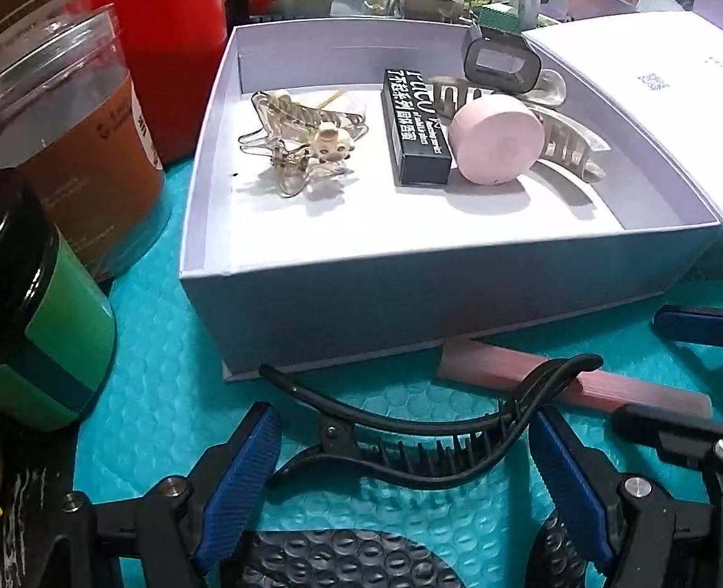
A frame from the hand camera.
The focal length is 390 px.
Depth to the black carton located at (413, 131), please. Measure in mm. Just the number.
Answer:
190
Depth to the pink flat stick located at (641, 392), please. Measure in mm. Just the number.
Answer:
119
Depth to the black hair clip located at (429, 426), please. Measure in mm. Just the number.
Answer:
106
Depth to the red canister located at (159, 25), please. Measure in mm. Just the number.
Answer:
139
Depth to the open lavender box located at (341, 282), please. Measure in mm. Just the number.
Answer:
97
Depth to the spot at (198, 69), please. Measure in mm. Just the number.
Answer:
175
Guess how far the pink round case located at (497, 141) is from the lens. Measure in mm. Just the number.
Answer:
171
